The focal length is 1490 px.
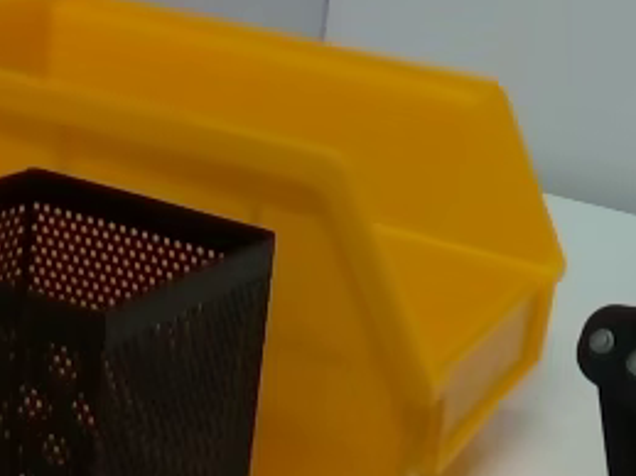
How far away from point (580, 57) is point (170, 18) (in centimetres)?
35.6

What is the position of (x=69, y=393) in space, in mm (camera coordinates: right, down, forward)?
(-50, 32, 314)

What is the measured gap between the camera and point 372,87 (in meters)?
0.531

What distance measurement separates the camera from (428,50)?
88.1 centimetres

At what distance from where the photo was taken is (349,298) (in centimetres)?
41.2

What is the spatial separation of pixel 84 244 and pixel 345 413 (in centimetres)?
9.0

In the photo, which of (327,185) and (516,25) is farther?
(516,25)

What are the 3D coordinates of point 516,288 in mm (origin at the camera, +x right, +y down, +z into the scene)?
(66, 17, 497)

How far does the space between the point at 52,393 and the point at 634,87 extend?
590 millimetres

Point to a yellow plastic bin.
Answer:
(290, 253)

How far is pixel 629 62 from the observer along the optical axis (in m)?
0.840

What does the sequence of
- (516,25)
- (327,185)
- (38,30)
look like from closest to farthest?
(327,185)
(38,30)
(516,25)

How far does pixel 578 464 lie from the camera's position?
0.516 m

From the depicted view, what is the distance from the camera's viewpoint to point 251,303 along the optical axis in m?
0.359

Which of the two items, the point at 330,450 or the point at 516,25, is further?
the point at 516,25

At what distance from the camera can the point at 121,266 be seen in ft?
1.267

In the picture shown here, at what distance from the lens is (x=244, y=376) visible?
365mm

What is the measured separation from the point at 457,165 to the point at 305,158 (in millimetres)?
134
